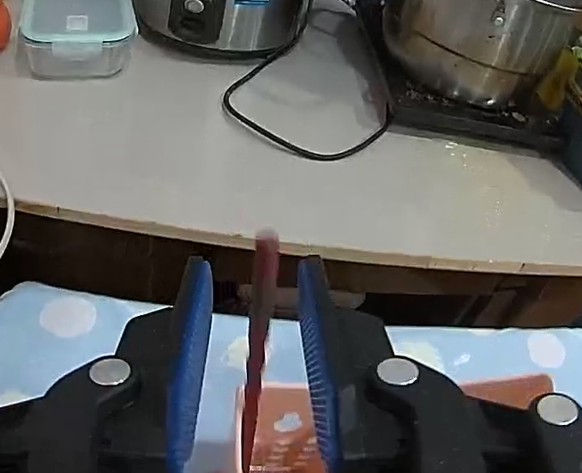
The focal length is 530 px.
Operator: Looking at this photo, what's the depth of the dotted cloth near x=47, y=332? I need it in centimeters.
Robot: Approx. 40.1 centimeters.
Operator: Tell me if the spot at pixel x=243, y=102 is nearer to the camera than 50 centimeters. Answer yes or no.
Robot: No.
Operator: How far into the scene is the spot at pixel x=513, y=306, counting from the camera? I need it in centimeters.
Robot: Approx. 82.2 centimeters.
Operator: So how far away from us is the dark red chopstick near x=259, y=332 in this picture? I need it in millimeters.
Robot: Approx. 228 millimeters.
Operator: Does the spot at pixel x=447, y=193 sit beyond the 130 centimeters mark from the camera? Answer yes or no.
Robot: No.
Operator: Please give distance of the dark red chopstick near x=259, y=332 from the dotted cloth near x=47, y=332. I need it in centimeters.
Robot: Approx. 25.7 centimeters.
